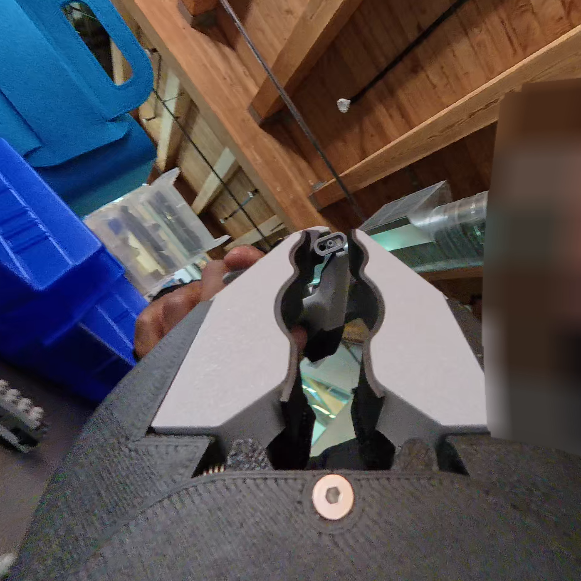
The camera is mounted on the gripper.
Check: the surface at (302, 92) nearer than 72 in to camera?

no

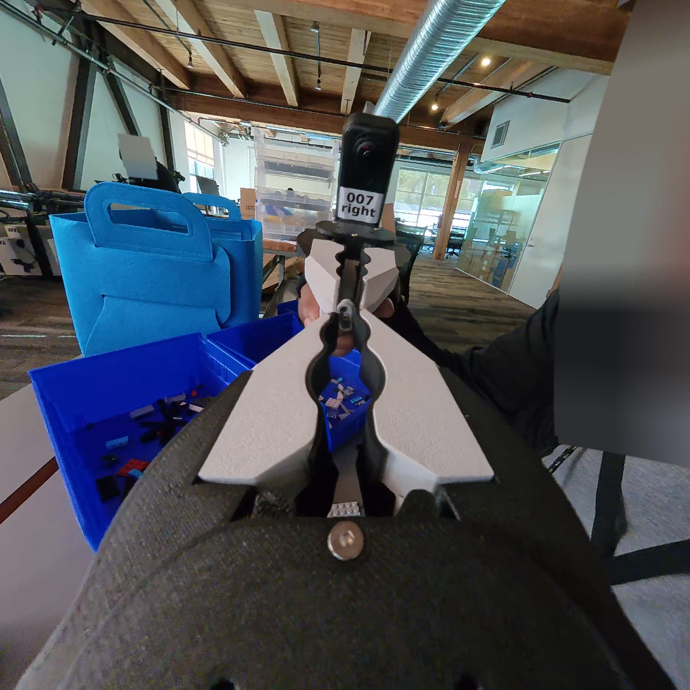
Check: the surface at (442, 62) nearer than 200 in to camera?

yes

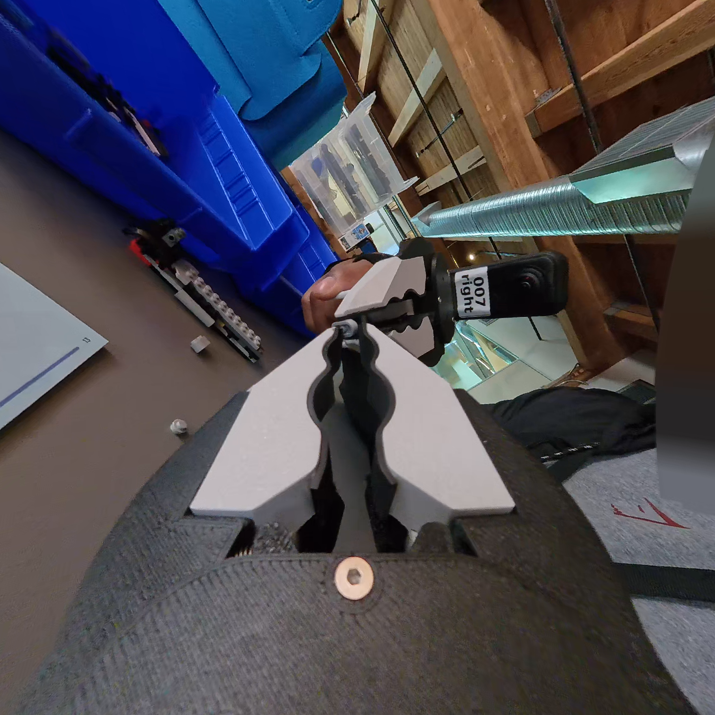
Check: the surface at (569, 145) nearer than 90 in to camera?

no

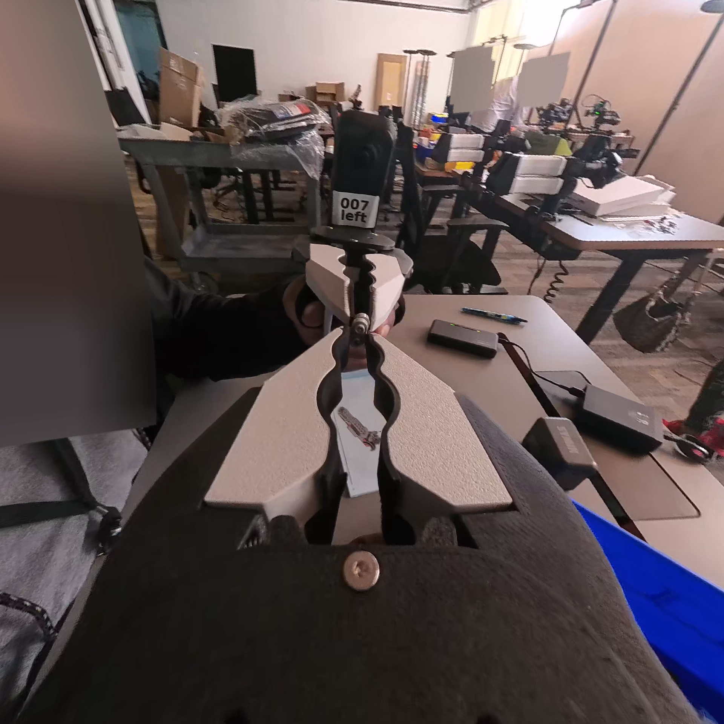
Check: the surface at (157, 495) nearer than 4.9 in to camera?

yes

